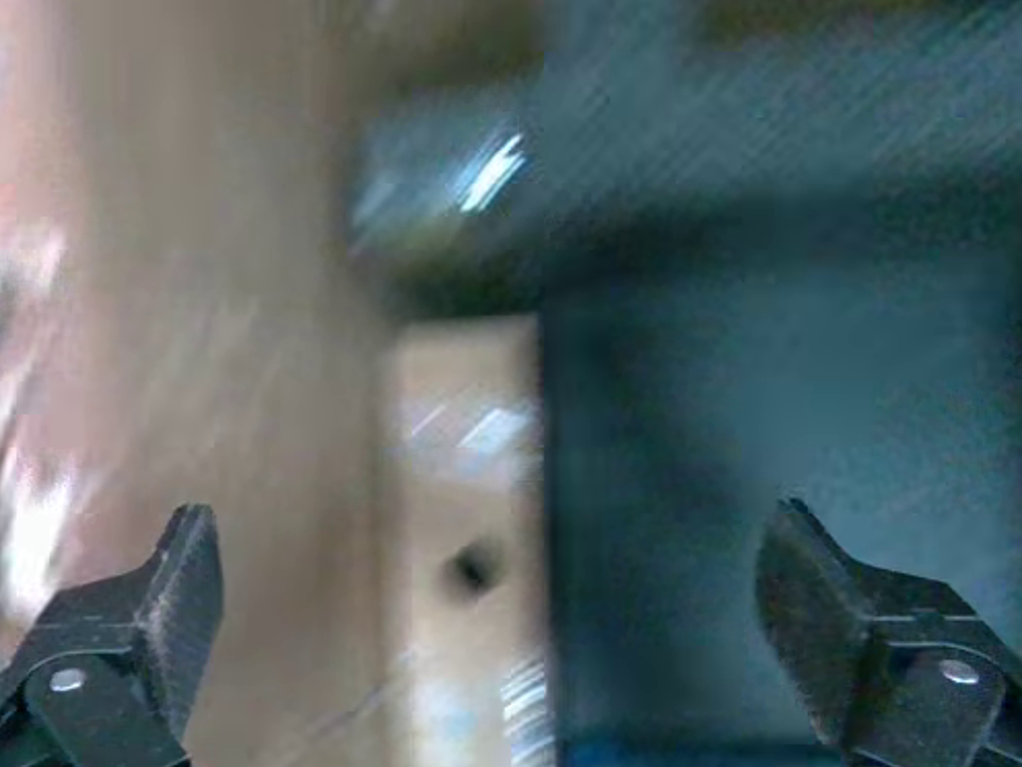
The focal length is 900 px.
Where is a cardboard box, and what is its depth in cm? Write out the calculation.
Location: (472, 607)
Endpoints: (396, 580), (544, 574)
Size in pixels = √((544 − 396)² + (580 − 574)²) = 148 px
Actual size ≈ 5.3 cm
Depth = focal length × actual size ÷ size in pixels = 900 × 5.3 ÷ 148 = 32.2 cm
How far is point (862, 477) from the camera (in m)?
0.300
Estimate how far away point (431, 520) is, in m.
0.322
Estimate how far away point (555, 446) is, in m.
0.317
